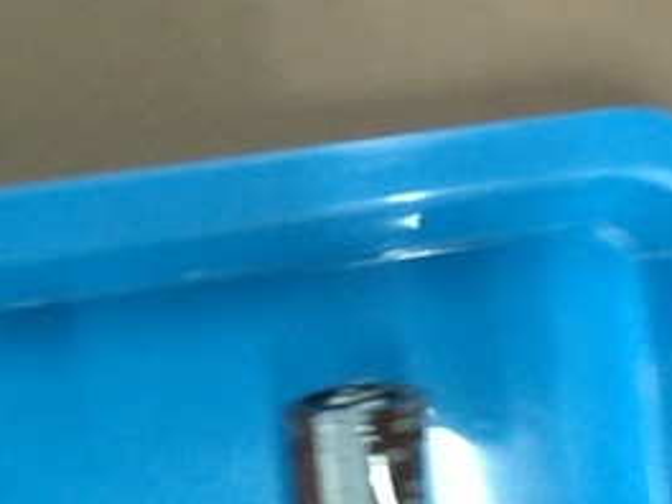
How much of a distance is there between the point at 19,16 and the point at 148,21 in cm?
2.6

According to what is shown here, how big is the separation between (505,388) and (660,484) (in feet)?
0.149

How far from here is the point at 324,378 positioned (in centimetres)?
22.1

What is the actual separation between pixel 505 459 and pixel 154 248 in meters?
0.094

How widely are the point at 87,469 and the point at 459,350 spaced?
8.5cm

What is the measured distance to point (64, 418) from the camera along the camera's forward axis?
219mm

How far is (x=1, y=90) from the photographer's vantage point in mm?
216

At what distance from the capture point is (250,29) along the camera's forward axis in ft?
0.712

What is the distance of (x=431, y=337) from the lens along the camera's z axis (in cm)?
22.1

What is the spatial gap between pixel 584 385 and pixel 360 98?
83mm

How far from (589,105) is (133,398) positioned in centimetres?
12.0

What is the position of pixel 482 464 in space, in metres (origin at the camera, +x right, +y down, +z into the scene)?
(0.034, 0.049, 0.223)

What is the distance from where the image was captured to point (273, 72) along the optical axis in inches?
8.58

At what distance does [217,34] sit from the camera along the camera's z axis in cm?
21.7

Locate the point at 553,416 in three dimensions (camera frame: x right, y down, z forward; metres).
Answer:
(0.051, 0.038, 0.224)

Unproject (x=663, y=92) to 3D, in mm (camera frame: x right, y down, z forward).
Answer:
(75, -37, 222)

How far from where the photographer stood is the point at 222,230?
0.615 feet

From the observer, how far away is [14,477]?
0.219 m
